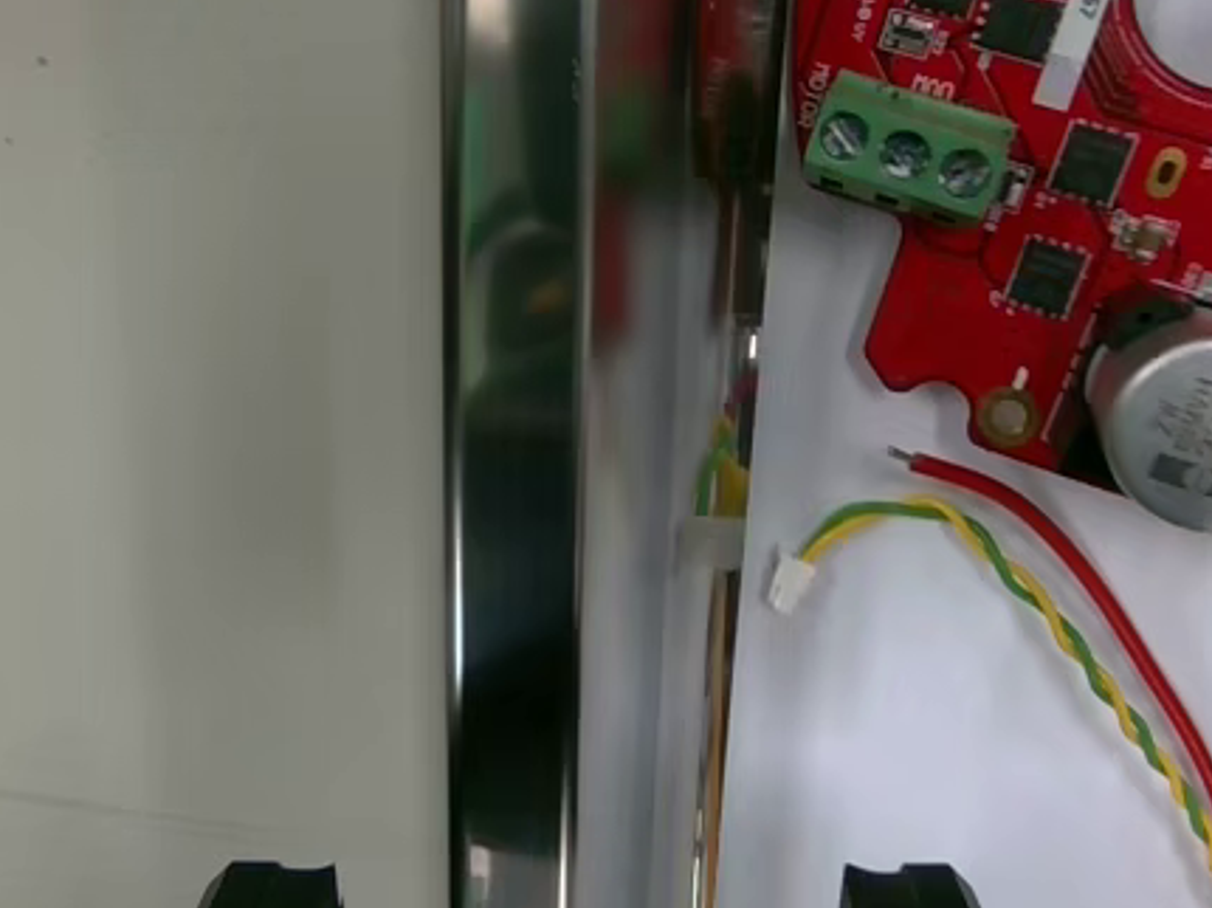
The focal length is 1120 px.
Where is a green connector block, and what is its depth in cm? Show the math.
Pixel: (858, 136)
Edges: (815, 124), (1004, 180)
Size in pixels = √((1004 - 815)² + (180 - 124)²) = 197 px
True size ≈ 1.6 cm
Distance from the camera = focal length × true size / size in pixels = 1120 × 1.6 / 197 = 9.1 cm
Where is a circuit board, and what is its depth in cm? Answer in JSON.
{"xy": [968, 23], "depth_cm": 9.8}
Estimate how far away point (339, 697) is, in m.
0.132
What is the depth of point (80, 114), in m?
0.116
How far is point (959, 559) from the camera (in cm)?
11.6
